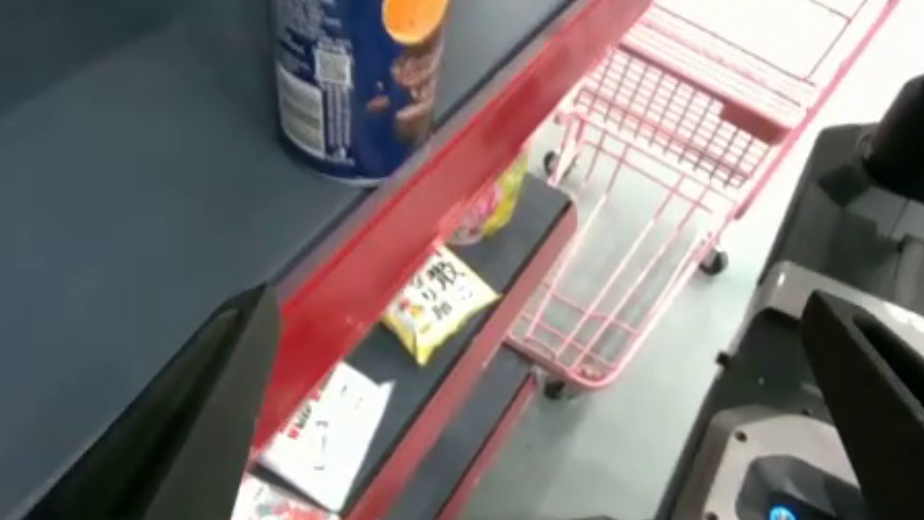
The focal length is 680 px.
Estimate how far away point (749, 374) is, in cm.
45.0
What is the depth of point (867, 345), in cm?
10.6
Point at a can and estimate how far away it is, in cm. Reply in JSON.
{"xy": [359, 9], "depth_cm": 22.6}
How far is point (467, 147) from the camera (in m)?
0.320
